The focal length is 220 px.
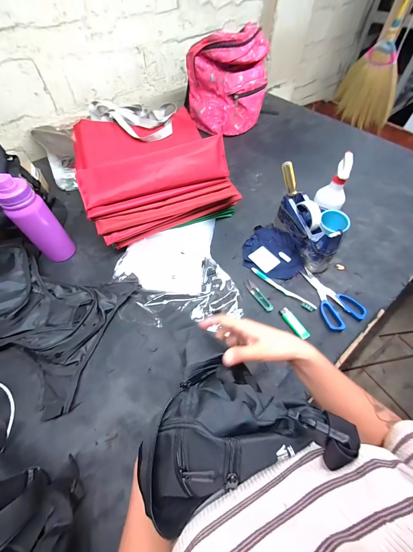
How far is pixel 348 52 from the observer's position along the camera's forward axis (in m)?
1.628

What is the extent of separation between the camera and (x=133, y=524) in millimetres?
269

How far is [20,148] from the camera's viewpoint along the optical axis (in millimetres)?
875

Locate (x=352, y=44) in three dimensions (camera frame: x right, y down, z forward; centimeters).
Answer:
(102.3, -161.9, 156.9)

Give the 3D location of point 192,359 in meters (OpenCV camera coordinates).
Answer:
(-0.018, 0.110, 0.294)

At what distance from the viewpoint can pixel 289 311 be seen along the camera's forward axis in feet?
1.738

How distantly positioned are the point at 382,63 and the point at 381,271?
1.494m

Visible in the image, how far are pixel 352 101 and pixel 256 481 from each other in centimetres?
208.5

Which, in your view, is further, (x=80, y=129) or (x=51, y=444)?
(x=80, y=129)

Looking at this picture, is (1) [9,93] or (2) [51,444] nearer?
(2) [51,444]

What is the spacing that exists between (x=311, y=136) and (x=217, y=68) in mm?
466

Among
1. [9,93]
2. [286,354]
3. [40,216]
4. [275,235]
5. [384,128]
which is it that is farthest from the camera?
[384,128]

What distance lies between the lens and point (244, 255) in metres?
0.631

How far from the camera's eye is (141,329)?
516mm

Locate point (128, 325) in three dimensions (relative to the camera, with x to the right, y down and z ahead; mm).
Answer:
(-181, 115, 520)

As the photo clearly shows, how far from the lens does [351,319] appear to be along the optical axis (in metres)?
0.526

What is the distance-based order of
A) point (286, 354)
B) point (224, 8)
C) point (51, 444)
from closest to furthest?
point (286, 354) < point (51, 444) < point (224, 8)

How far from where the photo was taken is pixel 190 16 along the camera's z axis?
94.4 cm

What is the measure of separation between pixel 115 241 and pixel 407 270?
2.533ft

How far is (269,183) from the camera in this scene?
817 mm

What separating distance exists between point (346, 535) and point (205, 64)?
1.173m

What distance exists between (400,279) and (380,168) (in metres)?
0.482

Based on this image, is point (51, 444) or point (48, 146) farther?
point (48, 146)
